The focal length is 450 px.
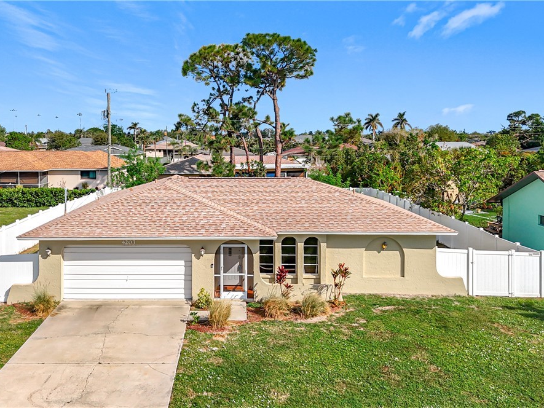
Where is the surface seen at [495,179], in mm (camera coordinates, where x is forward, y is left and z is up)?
(24956, -11727, 1284)

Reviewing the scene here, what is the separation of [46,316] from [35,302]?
552mm

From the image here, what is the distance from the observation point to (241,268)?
1423 centimetres

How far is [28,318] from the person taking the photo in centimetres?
1183

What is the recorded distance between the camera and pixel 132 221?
1349 cm

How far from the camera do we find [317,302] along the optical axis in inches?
501

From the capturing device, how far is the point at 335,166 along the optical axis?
49.2m

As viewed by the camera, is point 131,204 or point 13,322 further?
point 131,204

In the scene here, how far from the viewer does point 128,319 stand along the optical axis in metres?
11.9

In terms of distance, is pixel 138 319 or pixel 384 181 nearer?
pixel 138 319

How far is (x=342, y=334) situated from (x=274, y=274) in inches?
144

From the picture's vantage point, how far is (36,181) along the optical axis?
145 feet

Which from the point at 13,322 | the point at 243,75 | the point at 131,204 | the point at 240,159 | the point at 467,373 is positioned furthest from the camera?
the point at 240,159

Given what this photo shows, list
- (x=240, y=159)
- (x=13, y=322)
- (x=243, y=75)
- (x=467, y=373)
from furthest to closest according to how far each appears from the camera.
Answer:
(x=240, y=159) → (x=243, y=75) → (x=13, y=322) → (x=467, y=373)

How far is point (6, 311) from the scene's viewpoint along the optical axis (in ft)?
40.1

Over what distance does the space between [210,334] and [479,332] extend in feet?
22.1

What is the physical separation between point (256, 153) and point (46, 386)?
64.1 m

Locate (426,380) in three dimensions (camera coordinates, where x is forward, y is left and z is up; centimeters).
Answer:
(907, -299, -343)

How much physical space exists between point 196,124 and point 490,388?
110ft

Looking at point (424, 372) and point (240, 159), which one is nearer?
point (424, 372)

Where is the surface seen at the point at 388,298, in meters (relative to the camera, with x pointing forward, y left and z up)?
(14.34, -3.56, -2.91)

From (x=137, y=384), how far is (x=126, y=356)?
1348 mm

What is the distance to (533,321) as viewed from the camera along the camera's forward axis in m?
12.7
